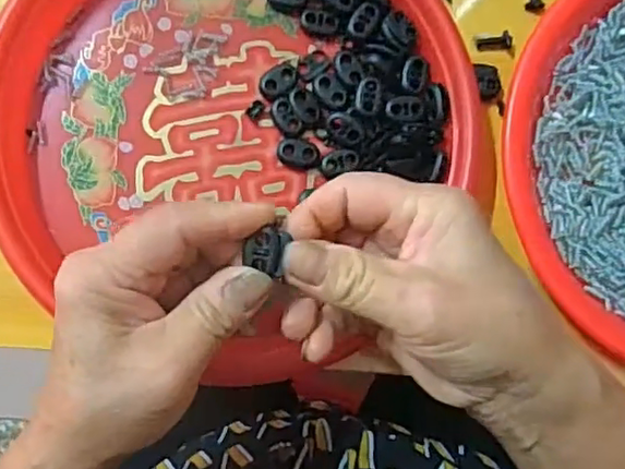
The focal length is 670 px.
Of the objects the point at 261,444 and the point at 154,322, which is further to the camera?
the point at 261,444

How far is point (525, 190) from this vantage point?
1.132ft

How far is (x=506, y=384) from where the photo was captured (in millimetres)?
252

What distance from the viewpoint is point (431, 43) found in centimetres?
34.0

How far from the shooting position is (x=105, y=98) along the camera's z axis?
1.101ft

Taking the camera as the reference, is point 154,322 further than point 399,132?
No

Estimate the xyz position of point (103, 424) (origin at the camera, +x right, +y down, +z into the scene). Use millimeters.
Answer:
(-75, 68, 234)

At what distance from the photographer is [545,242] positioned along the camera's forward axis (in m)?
0.345

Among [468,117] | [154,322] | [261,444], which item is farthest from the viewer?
[261,444]

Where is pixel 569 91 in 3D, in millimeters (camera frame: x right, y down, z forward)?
(135, -76, 362)

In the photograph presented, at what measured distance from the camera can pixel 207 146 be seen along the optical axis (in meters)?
0.341

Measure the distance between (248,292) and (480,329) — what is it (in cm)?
8.5

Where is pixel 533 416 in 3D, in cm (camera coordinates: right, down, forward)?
(8.4, 6.9, 26.0)

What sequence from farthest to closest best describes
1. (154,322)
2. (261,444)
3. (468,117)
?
(261,444), (468,117), (154,322)

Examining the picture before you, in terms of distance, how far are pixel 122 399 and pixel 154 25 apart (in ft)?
0.656

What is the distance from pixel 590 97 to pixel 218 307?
0.772 ft

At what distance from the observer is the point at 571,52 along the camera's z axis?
36.2cm

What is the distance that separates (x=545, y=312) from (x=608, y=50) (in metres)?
0.183

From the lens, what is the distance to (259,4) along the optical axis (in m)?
0.347

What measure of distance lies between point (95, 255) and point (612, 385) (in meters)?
0.198

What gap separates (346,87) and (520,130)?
90mm

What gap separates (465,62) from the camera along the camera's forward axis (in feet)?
1.106

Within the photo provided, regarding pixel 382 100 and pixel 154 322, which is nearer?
pixel 154 322
